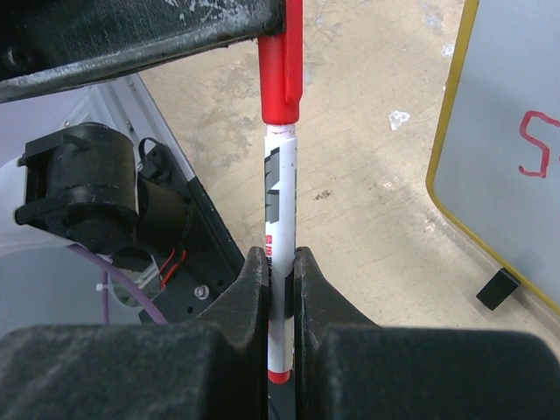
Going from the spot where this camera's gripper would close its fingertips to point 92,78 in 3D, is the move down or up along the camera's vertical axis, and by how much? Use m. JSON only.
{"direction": "up", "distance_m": 0.063}

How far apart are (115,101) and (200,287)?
312mm

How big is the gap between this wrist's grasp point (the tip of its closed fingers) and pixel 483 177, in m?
0.129

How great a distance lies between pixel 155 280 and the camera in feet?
1.229

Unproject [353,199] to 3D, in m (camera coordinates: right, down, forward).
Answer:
(0.060, -0.009, 0.310)

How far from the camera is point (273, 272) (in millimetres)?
123

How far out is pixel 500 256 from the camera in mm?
226

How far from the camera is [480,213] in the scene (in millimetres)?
221

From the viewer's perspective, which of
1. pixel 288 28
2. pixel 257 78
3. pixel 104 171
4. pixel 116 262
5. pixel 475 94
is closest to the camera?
pixel 288 28

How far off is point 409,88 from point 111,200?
247 mm

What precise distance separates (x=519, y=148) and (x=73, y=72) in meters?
0.176

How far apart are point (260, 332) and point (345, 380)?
0.177 feet

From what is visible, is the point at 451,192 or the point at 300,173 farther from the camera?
the point at 300,173

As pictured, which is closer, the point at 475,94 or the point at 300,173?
the point at 475,94

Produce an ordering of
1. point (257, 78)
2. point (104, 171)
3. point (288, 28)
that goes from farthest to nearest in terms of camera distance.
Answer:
point (257, 78) → point (104, 171) → point (288, 28)

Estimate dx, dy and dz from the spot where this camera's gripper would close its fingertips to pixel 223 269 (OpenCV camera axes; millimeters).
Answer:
(-52, 25, 195)

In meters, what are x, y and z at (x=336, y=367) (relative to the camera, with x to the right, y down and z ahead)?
(0.006, 0.017, 0.040)

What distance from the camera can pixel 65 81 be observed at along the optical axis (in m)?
0.102

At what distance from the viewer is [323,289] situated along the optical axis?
0.106 metres

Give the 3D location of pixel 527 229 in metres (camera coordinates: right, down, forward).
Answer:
(0.128, 0.010, 0.193)

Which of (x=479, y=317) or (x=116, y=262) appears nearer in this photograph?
(x=479, y=317)

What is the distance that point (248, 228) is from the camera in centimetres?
35.4

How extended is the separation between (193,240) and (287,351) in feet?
0.838

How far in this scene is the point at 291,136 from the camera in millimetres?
109

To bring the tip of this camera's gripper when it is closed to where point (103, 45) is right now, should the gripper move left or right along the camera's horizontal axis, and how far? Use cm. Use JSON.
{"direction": "left", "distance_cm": 4.6}

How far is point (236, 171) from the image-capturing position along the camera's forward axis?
0.379 meters
